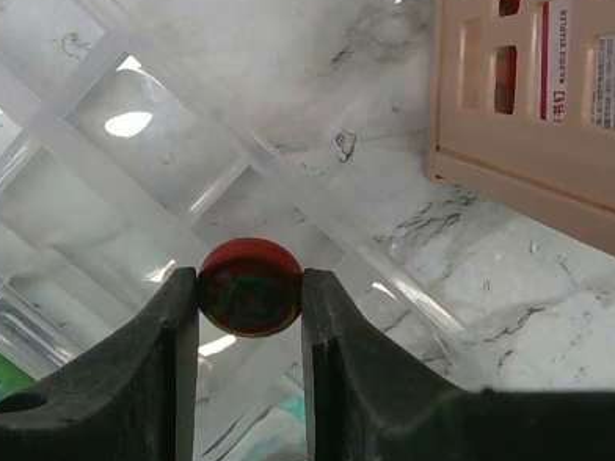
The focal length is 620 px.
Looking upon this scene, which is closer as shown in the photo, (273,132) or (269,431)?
(273,132)

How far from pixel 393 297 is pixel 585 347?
6.7 cm

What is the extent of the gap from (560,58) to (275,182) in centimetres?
8.9

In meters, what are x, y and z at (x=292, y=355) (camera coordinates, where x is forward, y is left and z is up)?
(0.193, 0.005, -0.038)

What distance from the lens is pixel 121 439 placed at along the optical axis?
0.06m

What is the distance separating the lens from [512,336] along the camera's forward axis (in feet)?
0.66

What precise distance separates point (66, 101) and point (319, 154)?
0.07 metres

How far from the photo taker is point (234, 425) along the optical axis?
0.649ft

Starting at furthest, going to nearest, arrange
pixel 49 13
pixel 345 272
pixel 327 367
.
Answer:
pixel 345 272 > pixel 49 13 > pixel 327 367

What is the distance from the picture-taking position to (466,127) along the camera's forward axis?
0.504ft

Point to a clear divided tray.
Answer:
(13, 124)

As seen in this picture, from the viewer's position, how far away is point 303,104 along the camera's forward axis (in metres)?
0.18

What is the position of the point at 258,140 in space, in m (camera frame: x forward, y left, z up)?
(0.178, 0.014, 0.026)

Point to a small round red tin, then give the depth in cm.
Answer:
[250, 283], 14.0 cm

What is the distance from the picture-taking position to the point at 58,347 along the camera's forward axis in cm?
18.7

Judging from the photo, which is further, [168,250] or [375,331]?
[168,250]

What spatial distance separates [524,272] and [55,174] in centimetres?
14.5

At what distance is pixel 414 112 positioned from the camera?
0.18 meters

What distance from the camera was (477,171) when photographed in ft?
0.47
